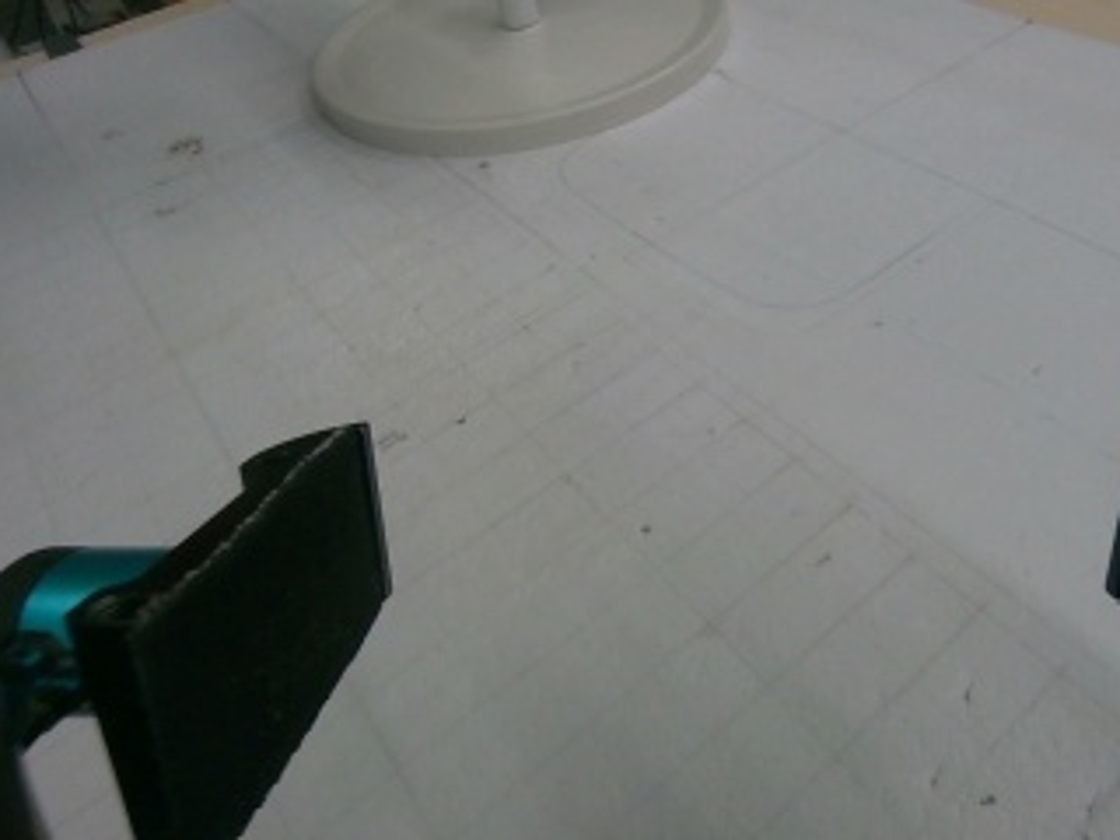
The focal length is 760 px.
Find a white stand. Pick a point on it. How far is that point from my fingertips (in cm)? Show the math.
Where the fingertips would meet: at (725, 463), depth: about 11.2 cm
White stand: at (446, 78), depth: about 34.9 cm
Forward = object depth - fingertip depth = 34.9 - 11.2 = 23.7 cm
Right of the fingertips: about -11.0 cm
Down from the fingertips: about -16.3 cm
Straight-line distance = sqrt(forward^2 + right^2 + down^2) = sqrt(23.7^2 + (-11.0)^2 + (-16.3)^2) = 30.8 cm
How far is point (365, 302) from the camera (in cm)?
26.5
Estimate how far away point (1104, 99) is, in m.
0.30
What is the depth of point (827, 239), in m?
0.26
